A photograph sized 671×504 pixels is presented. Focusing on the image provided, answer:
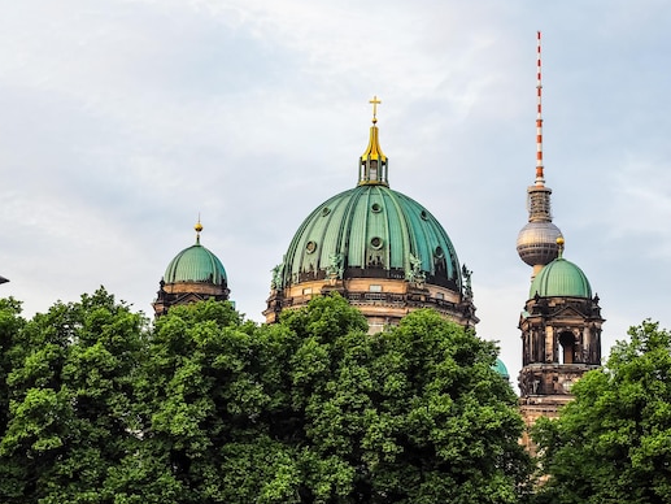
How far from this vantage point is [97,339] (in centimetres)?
5033

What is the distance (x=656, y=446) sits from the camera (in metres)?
49.6

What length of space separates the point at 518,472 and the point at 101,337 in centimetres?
1924

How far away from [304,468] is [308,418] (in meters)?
3.16

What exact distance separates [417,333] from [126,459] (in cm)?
1427

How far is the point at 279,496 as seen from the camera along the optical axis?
46.3 meters

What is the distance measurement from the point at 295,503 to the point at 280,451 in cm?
243

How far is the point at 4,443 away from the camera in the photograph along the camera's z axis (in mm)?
46482

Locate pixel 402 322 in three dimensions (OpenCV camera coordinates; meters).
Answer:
(3.09, 3.24, 56.42)

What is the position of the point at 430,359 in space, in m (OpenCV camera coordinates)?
(4.17, 4.71, 54.19)

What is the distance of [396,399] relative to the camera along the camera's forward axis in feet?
172

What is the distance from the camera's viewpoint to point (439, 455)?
50.5 m

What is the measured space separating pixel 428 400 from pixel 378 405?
220 cm

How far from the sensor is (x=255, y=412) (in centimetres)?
5114

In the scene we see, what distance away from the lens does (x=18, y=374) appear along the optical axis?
4790 centimetres

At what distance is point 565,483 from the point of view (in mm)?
53486

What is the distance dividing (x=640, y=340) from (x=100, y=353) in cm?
2351

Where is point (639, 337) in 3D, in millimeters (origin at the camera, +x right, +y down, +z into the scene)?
(13509, 3784, 54611)
